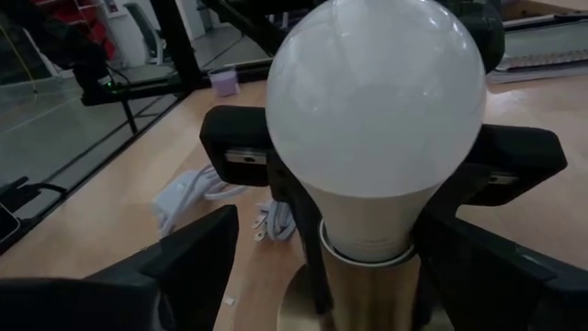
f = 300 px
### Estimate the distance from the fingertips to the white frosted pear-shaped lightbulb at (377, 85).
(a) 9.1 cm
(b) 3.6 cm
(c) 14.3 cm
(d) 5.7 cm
(d)

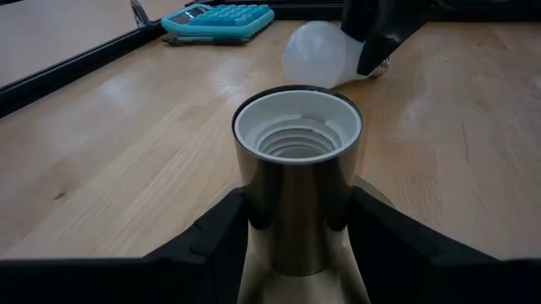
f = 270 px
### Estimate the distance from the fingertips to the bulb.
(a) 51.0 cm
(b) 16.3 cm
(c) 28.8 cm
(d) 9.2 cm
(b)

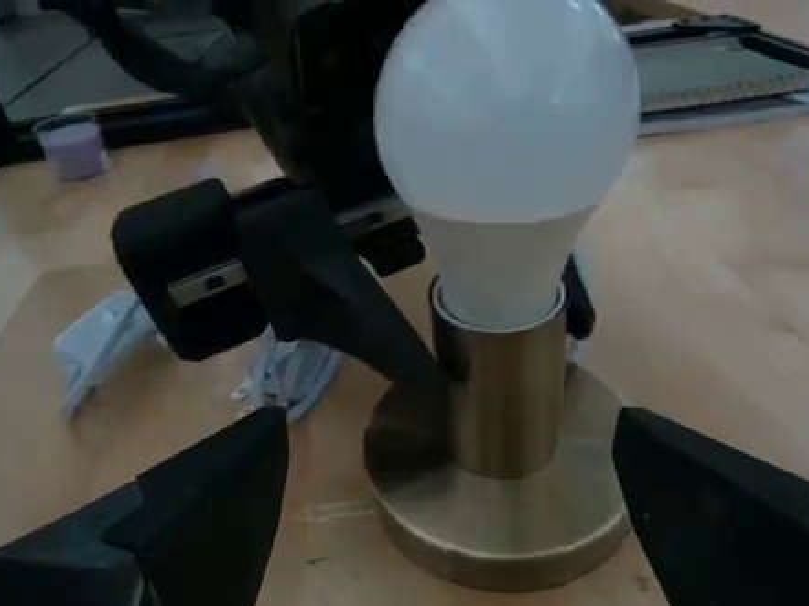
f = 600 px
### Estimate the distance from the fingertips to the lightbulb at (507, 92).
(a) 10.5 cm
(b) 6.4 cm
(b)

